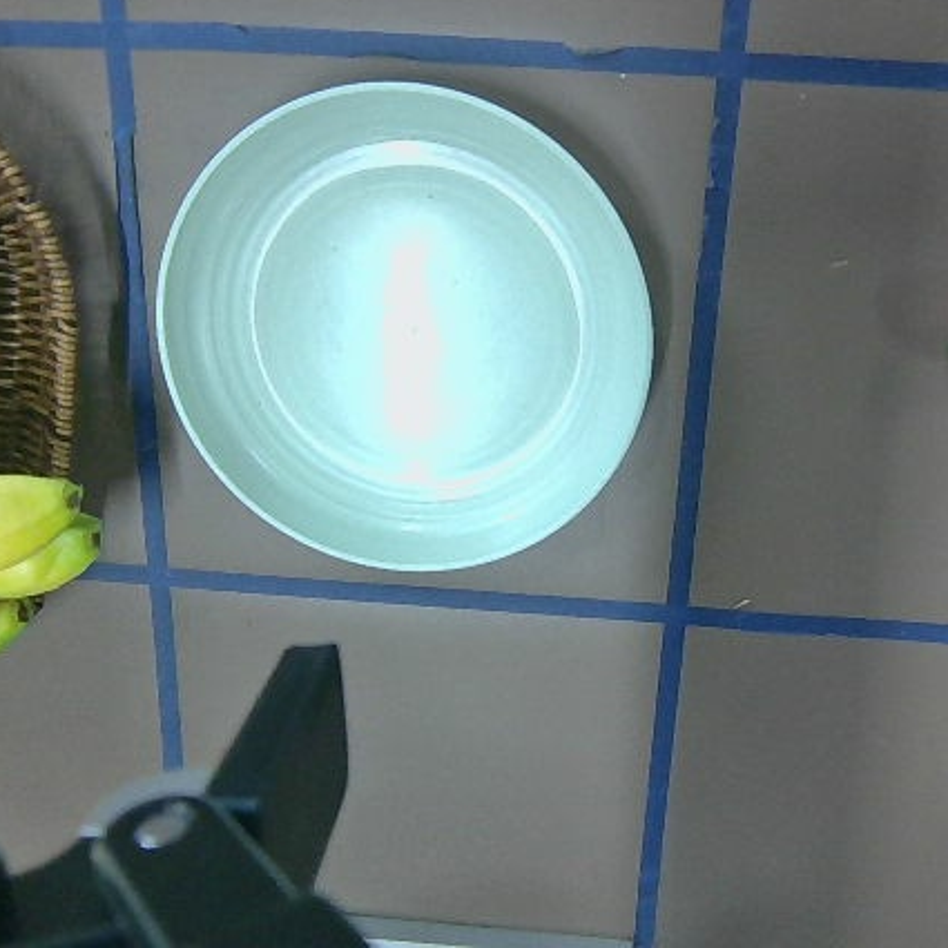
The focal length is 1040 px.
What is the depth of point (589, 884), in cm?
52.2
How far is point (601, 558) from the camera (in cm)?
46.3
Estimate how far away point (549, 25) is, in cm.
39.4
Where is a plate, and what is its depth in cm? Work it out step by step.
Location: (407, 311)
Endpoints: (159, 326), (650, 326)
Apparent size = 650 − 159 = 491 px
Actual size ≈ 19.4 cm
Depth = focal length × actual size ÷ apparent size = 1040 × 19.4 ÷ 491 = 41.1 cm
